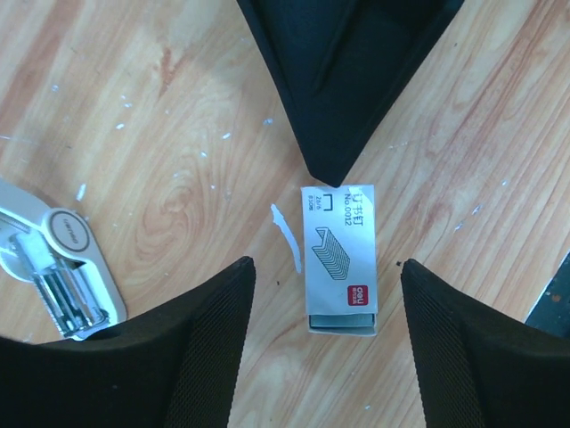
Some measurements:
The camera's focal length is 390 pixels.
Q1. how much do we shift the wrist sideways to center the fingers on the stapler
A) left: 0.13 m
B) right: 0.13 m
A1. A)

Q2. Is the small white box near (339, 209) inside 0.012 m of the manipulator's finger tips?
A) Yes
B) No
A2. B)

